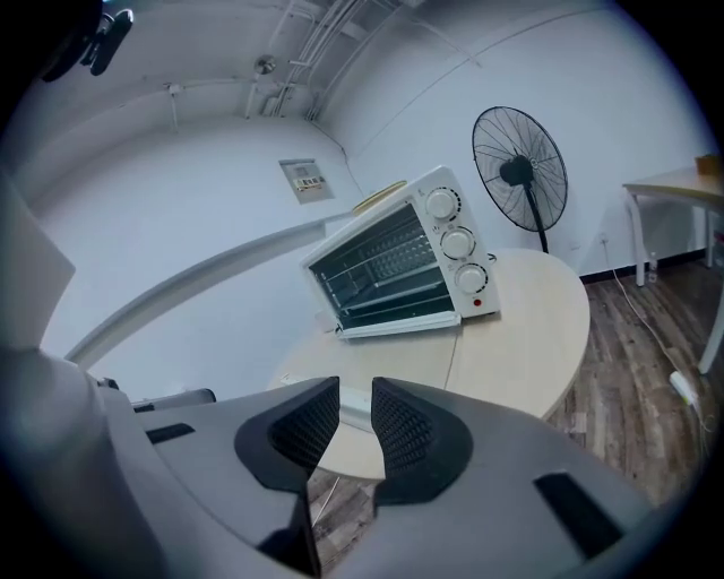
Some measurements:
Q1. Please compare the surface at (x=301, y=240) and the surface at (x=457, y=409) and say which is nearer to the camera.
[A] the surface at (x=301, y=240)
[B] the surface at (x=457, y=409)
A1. B

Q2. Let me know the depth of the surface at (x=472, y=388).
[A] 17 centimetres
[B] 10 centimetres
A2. A

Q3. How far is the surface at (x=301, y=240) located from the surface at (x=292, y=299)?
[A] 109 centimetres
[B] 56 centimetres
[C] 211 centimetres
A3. B

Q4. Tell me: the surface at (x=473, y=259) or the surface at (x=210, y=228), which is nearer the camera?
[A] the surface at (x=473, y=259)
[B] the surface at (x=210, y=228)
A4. A

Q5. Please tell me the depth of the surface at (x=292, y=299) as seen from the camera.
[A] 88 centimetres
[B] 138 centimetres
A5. B

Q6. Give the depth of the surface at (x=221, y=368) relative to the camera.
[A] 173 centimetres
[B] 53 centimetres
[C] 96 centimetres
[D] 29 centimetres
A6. C

